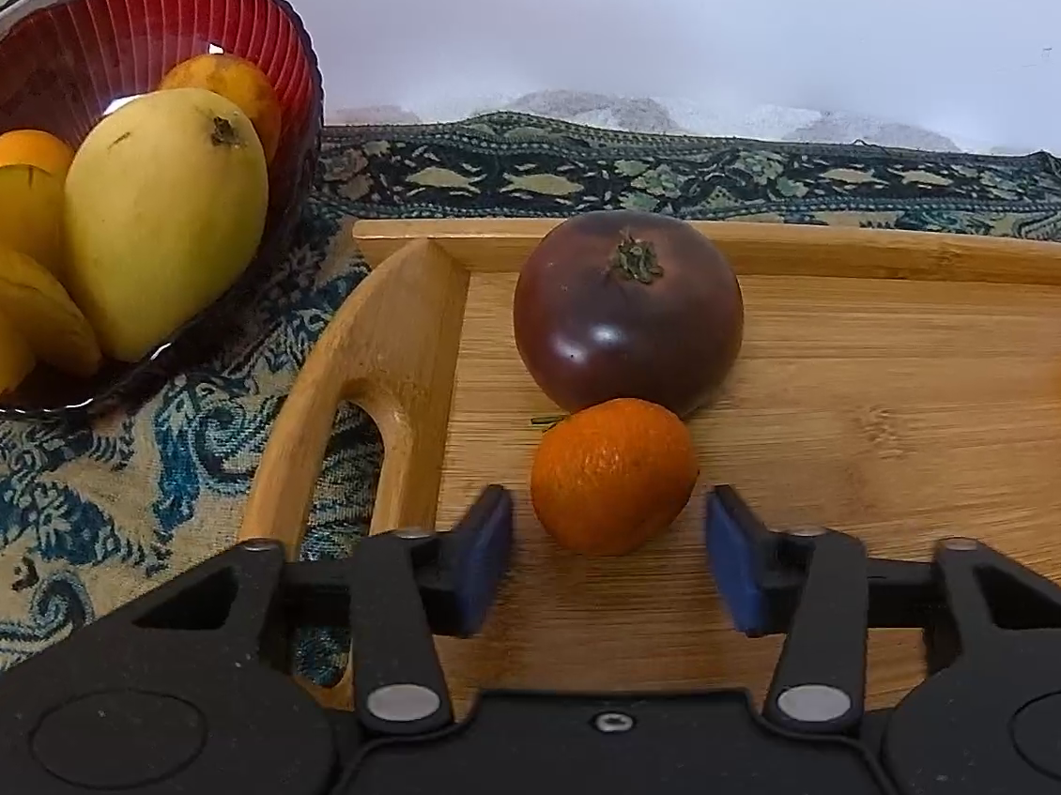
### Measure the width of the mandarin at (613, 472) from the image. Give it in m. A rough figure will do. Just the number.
0.04

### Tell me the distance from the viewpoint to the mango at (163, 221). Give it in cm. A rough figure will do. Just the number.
18

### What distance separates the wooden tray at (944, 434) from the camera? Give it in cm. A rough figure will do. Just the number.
20

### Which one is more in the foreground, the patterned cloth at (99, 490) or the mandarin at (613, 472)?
mandarin

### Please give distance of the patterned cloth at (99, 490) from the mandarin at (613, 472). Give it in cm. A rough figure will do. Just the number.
17

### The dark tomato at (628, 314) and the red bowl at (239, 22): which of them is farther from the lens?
red bowl

